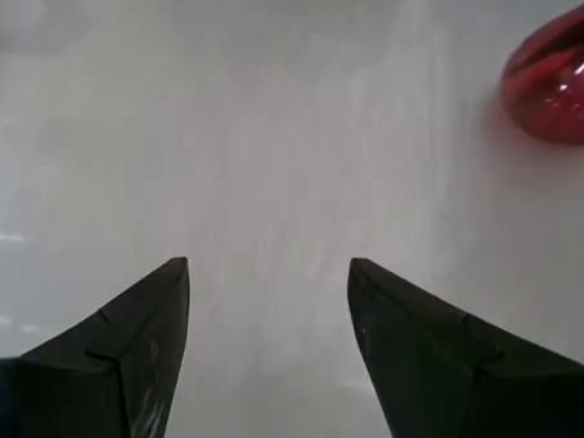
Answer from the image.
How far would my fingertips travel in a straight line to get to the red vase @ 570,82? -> 0.194 m
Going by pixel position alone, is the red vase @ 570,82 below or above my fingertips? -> above
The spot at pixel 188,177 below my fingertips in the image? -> no
